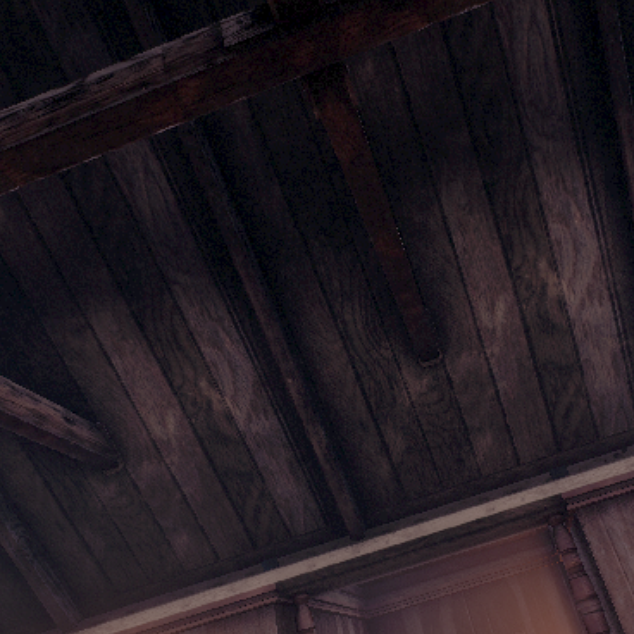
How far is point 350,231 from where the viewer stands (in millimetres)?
6009

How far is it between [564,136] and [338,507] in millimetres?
4719

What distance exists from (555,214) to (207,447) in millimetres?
4716

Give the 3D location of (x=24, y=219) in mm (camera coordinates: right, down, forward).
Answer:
(-2891, -904, 6451)

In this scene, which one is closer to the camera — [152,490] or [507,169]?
[507,169]

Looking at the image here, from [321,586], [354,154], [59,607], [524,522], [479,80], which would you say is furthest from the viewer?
[59,607]

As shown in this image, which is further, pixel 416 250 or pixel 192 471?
pixel 192 471

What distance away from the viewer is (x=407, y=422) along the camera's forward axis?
631 cm

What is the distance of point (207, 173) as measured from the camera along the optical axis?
5856 millimetres

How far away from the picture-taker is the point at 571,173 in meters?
5.59

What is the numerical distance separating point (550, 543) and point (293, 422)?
589cm

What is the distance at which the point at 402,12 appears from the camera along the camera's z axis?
316 centimetres

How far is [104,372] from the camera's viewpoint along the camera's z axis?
21.9 ft

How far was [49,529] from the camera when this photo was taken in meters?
7.17

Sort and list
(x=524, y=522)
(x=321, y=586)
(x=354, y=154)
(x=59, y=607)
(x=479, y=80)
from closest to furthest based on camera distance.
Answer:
(x=354, y=154)
(x=479, y=80)
(x=524, y=522)
(x=321, y=586)
(x=59, y=607)

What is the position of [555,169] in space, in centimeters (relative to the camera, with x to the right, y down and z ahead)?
(246, -148, 561)

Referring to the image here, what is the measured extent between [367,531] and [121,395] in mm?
3324

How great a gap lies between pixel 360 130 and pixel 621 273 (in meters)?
3.62

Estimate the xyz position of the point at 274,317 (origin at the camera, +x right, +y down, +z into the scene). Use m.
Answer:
(-0.40, 0.05, 6.06)

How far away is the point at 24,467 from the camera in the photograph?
704 cm

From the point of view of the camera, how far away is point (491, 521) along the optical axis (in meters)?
6.00

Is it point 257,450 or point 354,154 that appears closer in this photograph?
point 354,154

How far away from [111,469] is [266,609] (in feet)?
8.24
